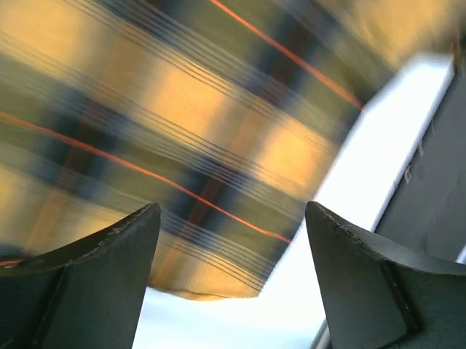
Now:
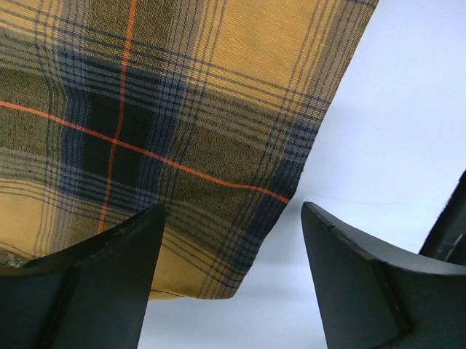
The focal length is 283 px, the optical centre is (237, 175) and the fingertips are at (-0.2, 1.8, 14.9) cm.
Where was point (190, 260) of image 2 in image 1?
[234, 276]
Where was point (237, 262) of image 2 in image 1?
[262, 276]
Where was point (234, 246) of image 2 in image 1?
[260, 267]
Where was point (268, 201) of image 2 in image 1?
[281, 242]
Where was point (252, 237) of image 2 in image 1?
[271, 261]
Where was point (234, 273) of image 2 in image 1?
[260, 282]
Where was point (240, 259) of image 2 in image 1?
[264, 274]
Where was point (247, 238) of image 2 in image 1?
[268, 262]
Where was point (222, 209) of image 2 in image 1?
[251, 244]
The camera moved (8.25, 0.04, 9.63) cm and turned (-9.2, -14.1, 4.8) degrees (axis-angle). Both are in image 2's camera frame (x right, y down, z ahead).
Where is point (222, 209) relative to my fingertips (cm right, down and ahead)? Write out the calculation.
Same point in image 1: (251, 244)
Lens distortion: small
With the camera's turn undone = (251, 244) rotated by (9.2, 14.1, -4.8) degrees = (326, 195)
Shift in x = 326 - 222 = 104 px
Pixels from centre = 326 - 237 = 89 px
Depth = (focal length · move right - pixels from centre · move ahead) / shift = (283 · 8.25 - 89 · 9.63) / 104 = (2334.75 - 857.07) / 104 = 1477.68 / 104 = 14.2 cm
Right of the camera = (x - centre x) · depth / focal length = (222 - 237) · 14.2 / 283 = -0.8 cm
Down from the camera = (y - centre y) · depth / focal length = (209 - 175) · 14.2 / 283 = 1.7 cm
Offset = (right, down, depth) - fingertips = (-0.8, 1.7, 14.2) - (-0.2, 1.8, 14.9) = (-0.6, -0.1, -0.7) cm
If I closed now, would that point be between the fingertips? yes
